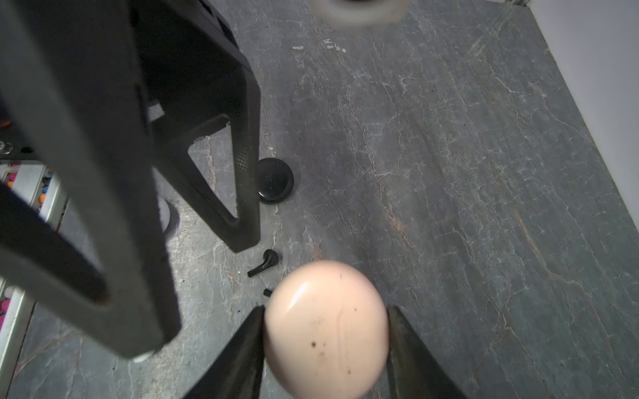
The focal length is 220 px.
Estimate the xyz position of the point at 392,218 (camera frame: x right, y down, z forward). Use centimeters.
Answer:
(8.2, 3.0, 26.4)

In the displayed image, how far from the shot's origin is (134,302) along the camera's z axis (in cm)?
4.9

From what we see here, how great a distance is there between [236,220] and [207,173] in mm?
160

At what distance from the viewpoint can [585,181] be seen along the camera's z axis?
1.088 feet

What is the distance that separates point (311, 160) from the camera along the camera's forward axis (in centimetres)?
27.3

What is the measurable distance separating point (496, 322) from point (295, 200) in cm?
25.3

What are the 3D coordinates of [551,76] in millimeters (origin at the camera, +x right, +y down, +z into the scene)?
(408, -192, 399)

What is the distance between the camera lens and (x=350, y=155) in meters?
0.283

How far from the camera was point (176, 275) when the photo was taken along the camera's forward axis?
0.697ft

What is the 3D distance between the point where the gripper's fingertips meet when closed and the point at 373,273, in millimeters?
160

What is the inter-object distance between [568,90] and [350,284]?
22.05 inches

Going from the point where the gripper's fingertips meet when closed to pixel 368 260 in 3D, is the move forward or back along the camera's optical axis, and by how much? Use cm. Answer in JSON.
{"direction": "forward", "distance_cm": 15.0}

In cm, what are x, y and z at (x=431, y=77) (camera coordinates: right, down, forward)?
(16.9, -16.7, 35.0)

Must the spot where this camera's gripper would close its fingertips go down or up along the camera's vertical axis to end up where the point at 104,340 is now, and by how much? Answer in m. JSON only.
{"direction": "up", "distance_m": 0.018}

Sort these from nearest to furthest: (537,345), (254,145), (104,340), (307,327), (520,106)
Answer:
(104,340) → (307,327) → (254,145) → (537,345) → (520,106)

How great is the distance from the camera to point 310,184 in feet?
0.862

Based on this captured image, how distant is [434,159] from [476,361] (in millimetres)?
215

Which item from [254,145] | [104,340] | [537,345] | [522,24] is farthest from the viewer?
[522,24]

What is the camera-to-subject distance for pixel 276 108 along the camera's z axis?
288mm

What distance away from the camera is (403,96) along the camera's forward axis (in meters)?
0.329

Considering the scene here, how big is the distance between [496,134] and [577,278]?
19.8 centimetres

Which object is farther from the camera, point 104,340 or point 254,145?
point 254,145

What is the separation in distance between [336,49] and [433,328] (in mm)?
363

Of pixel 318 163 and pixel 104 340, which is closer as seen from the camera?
pixel 104 340

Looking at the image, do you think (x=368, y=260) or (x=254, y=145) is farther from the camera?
(x=368, y=260)

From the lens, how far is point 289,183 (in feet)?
0.793

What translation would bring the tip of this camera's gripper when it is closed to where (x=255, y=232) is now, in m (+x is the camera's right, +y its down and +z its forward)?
(-0.033, -0.031, 0.019)
